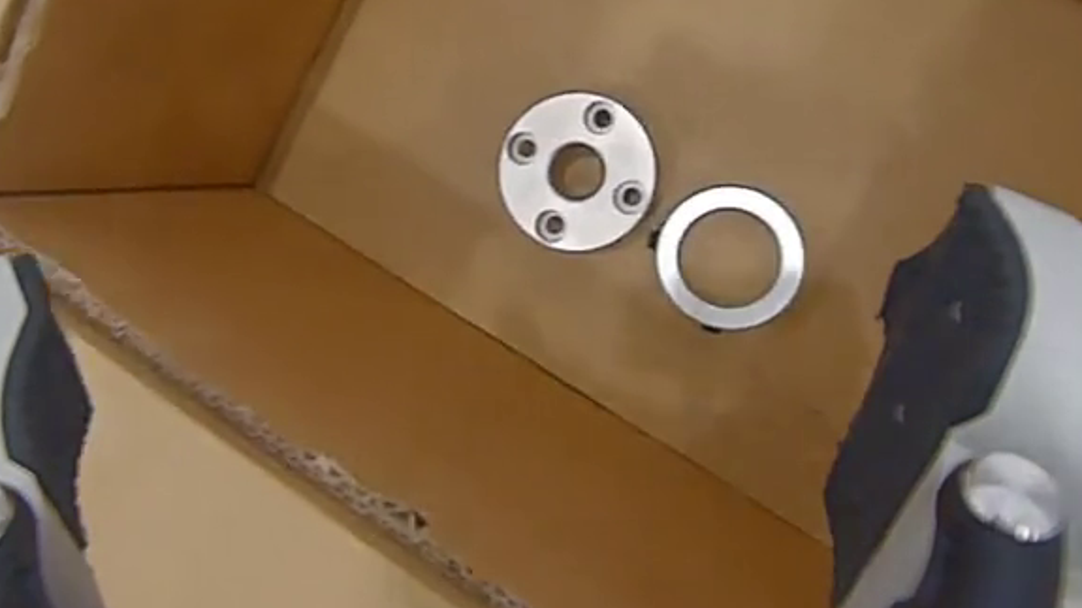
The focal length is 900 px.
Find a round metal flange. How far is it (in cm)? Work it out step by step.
Pixel: (561, 127)
Endpoints: (577, 93), (577, 251)
Size in pixels = 251 - 93 = 158 px
Actual size ≈ 5.6 cm
Depth = focal length · actual size / size in pixels = 900 · 5.6 / 158 = 31.9 cm
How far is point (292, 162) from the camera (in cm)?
37.5
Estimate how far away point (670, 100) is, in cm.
32.7
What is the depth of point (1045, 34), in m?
0.287
